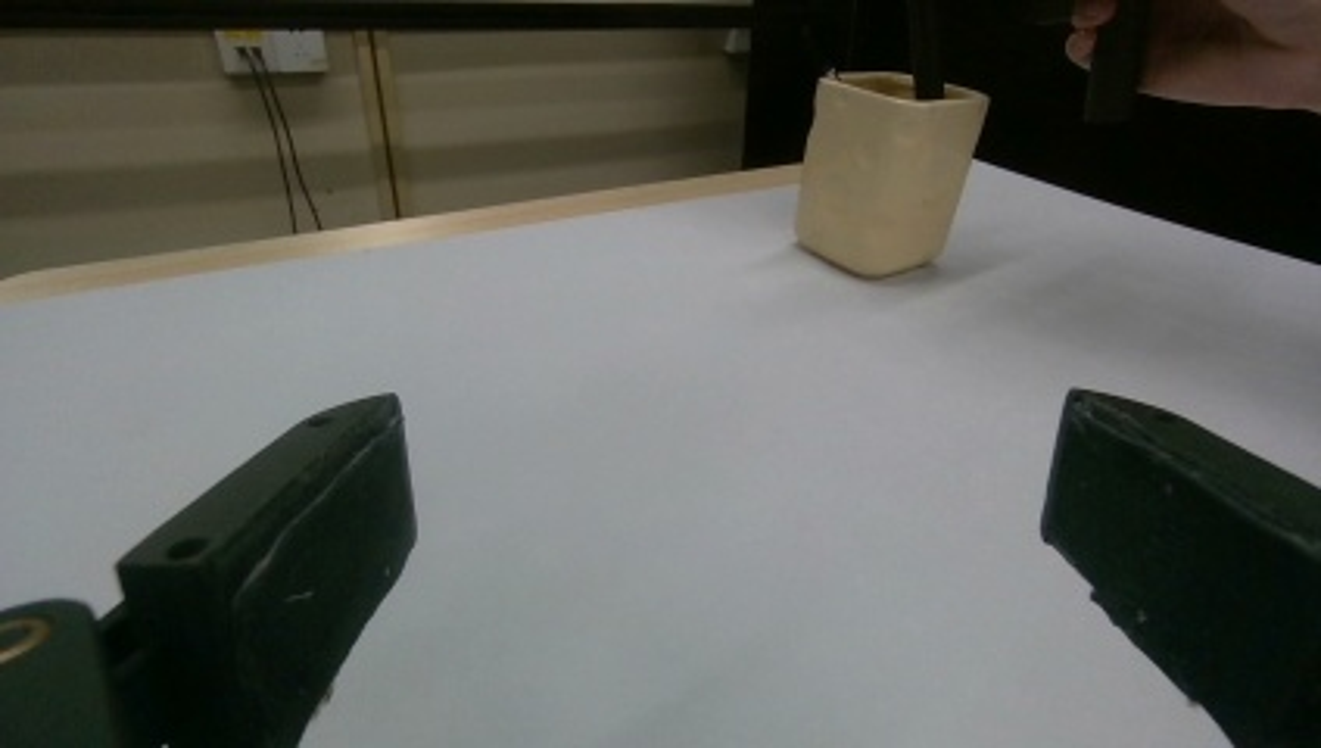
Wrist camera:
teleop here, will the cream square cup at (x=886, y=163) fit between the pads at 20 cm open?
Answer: yes
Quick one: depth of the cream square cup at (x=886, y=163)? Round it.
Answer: I'd say 38 cm.
